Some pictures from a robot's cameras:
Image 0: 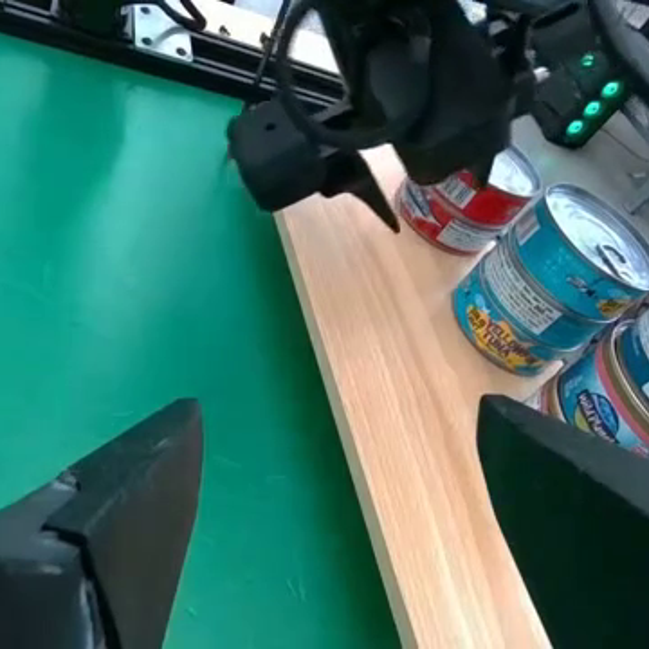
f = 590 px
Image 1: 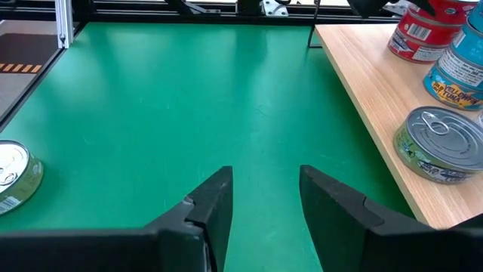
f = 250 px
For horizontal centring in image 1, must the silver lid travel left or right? right
